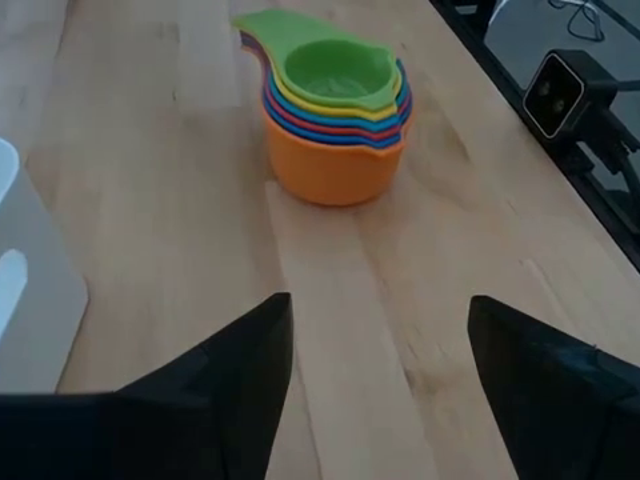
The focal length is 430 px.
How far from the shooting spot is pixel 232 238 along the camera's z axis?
0.240m

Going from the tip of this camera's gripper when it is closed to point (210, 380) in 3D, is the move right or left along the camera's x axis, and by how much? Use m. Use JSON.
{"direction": "left", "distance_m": 0.034}

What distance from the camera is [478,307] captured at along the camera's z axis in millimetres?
101

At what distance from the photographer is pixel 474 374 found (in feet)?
0.631

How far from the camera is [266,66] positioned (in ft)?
0.757

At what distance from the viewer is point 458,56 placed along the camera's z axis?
0.360m

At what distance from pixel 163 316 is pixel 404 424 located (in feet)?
0.397

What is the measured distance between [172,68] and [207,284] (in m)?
0.202

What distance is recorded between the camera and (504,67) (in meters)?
0.351

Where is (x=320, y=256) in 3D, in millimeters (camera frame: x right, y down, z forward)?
(1, 9, 233)

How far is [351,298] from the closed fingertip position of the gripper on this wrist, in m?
0.109

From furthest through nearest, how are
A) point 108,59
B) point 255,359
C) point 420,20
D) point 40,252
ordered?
point 420,20 → point 108,59 → point 40,252 → point 255,359

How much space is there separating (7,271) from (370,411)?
14.9 cm

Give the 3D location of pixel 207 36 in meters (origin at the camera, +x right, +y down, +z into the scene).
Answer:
(-0.094, -0.171, 0.371)

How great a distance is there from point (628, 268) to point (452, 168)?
11.8cm

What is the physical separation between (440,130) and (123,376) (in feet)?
0.803

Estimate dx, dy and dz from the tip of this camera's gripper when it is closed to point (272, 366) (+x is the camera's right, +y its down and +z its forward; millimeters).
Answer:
(-27, 5, -22)

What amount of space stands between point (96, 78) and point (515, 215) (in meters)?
0.310

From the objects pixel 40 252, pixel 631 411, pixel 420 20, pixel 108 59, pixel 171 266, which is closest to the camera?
pixel 631 411

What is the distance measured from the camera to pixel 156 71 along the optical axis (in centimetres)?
33.6

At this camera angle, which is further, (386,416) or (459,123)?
(459,123)

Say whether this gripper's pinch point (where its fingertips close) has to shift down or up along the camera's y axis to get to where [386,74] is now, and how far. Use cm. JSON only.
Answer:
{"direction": "up", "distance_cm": 10.7}

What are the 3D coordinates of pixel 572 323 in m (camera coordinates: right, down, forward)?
(0.128, 0.042, 0.209)

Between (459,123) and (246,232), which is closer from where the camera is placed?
(246,232)

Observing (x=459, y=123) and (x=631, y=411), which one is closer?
(x=631, y=411)

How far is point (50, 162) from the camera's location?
0.273m

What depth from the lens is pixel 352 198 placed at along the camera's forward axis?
24.3 centimetres
